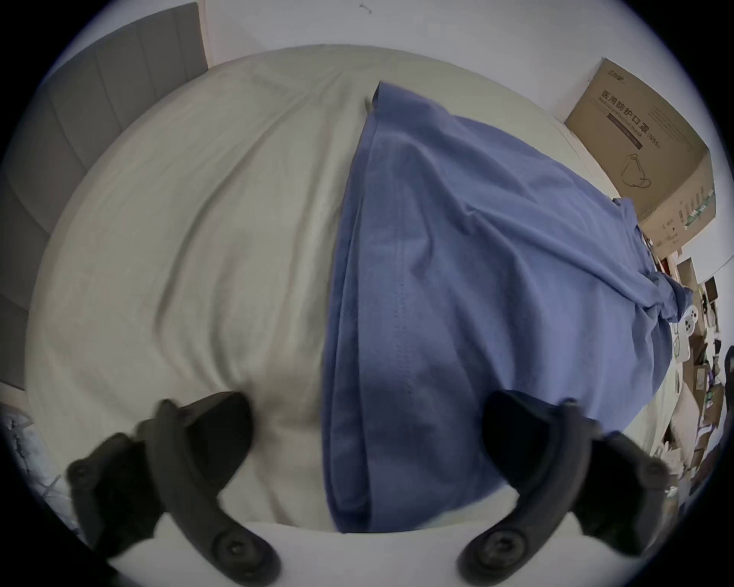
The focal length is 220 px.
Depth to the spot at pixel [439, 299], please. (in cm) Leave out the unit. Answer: 9.0
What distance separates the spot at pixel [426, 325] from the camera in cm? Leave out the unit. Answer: 8.6
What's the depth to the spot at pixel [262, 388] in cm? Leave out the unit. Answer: 7.6
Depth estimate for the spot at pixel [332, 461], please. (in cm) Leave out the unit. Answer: 6.9
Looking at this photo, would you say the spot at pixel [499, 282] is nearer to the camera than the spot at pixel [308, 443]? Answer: No
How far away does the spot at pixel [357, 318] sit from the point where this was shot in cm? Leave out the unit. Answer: 8.6
